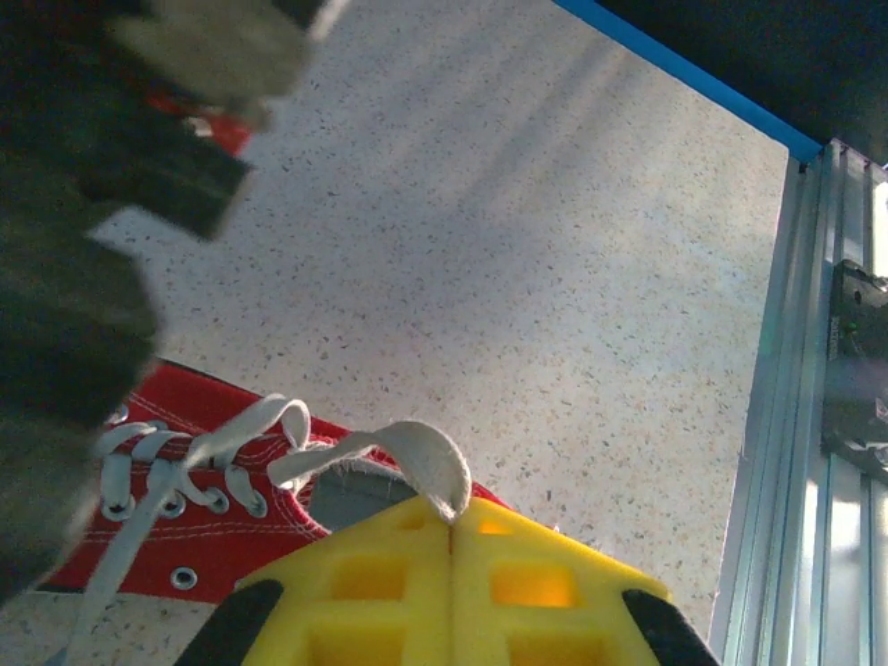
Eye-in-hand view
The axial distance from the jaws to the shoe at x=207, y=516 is 5.6cm.
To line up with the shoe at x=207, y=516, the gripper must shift left.
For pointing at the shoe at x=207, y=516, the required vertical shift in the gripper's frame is down.
